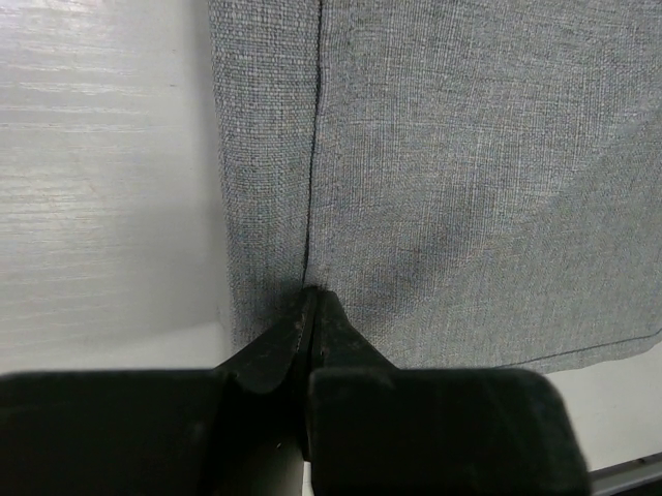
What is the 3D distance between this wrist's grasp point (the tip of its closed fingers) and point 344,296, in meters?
0.010

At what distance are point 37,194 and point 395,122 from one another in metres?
0.104

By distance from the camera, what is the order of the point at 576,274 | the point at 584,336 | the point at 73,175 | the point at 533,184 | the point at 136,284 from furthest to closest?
the point at 584,336, the point at 576,274, the point at 533,184, the point at 136,284, the point at 73,175

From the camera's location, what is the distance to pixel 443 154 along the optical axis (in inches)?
5.33

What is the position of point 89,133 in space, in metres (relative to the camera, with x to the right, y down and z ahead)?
(-0.065, -0.032, 0.106)

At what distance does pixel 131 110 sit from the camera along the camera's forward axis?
0.106m

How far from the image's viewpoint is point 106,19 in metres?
0.096

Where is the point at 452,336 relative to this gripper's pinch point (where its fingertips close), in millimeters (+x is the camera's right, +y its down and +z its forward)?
(59, 21, 31)

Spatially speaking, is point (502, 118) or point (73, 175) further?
point (502, 118)

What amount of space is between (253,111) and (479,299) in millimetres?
120

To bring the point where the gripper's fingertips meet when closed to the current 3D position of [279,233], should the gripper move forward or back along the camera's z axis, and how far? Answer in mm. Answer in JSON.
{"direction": "back", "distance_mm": 18}

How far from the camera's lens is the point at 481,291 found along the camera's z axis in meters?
0.172

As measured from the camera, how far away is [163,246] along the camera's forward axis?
0.415 feet

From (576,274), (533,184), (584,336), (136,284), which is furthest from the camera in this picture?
(584,336)

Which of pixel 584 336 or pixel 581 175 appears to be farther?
pixel 584 336

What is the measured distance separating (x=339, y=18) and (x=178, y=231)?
77mm

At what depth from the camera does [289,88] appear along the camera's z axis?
0.111m

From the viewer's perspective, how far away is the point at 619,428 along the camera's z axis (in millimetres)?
285

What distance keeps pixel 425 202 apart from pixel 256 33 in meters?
0.076

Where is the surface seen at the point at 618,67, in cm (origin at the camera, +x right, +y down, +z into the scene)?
(9.8, -6.4, 13.8)

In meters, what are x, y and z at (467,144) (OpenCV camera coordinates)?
(0.045, -0.037, 0.136)

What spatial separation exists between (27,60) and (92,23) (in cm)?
1.8

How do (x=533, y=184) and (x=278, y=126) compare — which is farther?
(x=533, y=184)

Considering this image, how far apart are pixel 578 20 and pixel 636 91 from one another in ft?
0.135

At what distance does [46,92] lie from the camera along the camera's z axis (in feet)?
0.325

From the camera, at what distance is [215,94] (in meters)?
0.107

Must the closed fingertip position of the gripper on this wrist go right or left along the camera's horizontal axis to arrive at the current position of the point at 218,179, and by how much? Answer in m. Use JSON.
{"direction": "left", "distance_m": 0.029}
